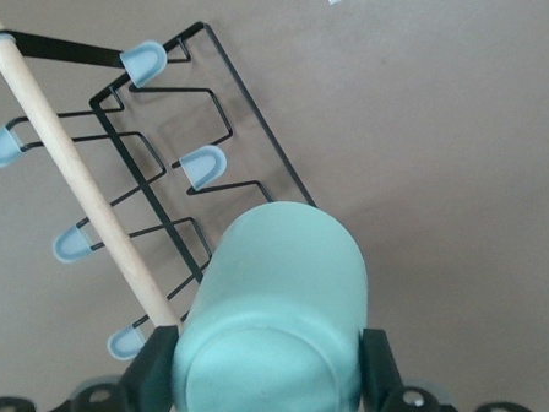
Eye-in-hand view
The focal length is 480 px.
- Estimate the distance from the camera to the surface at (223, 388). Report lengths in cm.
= 13.3
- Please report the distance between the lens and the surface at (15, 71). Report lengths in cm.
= 25.4
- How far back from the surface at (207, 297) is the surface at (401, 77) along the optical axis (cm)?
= 22.5
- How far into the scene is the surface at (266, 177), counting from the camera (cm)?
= 41.8
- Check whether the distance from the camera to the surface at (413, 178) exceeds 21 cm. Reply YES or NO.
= YES
